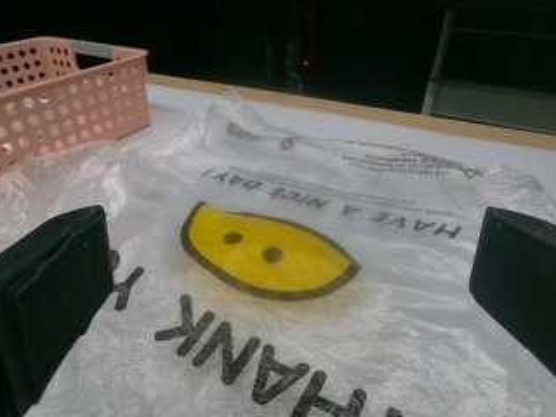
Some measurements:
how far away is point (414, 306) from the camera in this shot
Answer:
Around 21.3 centimetres.
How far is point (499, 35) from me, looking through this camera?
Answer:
Around 141.4 centimetres.
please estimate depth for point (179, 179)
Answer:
Around 33.8 centimetres.
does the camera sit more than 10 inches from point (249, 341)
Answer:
no
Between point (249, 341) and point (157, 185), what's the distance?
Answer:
It comes to 18.6 centimetres.
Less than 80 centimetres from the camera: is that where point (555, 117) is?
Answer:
no
